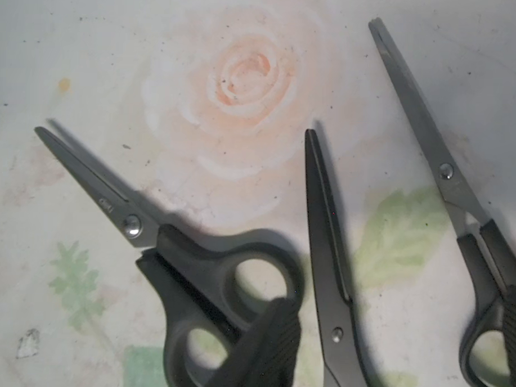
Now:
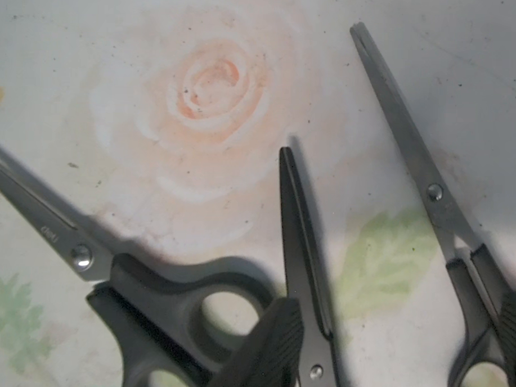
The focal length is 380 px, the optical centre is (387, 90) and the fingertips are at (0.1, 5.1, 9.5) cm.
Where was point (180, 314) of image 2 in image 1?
[216, 278]
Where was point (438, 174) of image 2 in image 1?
[449, 155]
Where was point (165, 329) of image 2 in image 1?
[203, 291]
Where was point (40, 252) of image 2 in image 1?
[97, 222]
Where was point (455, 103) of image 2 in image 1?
[465, 90]
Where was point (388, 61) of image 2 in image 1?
[403, 52]
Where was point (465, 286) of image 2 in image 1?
[475, 258]
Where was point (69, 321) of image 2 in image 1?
[120, 284]
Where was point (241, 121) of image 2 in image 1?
[271, 107]
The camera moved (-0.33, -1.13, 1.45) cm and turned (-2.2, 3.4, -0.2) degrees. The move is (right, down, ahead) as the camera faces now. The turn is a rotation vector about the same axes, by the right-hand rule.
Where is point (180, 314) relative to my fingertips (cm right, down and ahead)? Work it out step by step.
Same point in image 1: (216, 278)
Lens distortion: small
With the camera's turn undone = (216, 278) rotated by (2.2, -3.4, 0.2) degrees = (191, 265)
Shift in y = 265 - 314 = -49 px
Pixels from centre = 265 - 90 = 175 px
Depth = (focal length · move down - pixels from centre · move ahead) / shift = (380 · (-1.13) - 175 · 1.45) / (-49) = (-429.4 - 253.75) / (-49) = -683.15 / (-49) = 13.9 cm
Right of the camera ≈ -7.6 cm
Down from the camera ≈ 7.7 cm
Offset = (right, down, depth) - fingertips = (-7.6, 7.7, 13.9) - (0.1, 5.1, 9.5) = (-7.7, 2.6, 4.4) cm
Would the fingertips close on that exact spot? no
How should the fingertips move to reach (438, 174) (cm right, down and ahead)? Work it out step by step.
Same point in image 1: (449, 155)
Lens distortion: small
With the camera's turn undone = (449, 155) rotated by (2.2, -3.4, 0.2) degrees = (426, 140)
Shift in y = 140 - 174 = -34 px
Pixels from centre = 140 - 90 = 50 px
Depth = (focal length · move down - pixels from centre · move ahead) / shift = (380 · (-1.13) - 50 · 1.45) / (-34) = (-429.4 - 72.5) / (-34) = -501.9 / (-34) = 14.8 cm
Right of the camera ≈ 2.0 cm
Down from the camera ≈ 3.0 cm
Offset = (right, down, depth) - fingertips = (2.0, 3.0, 14.8) - (0.1, 5.1, 9.5) = (1.9, -2.1, 5.3) cm
Would the fingertips close on that exact spot? no
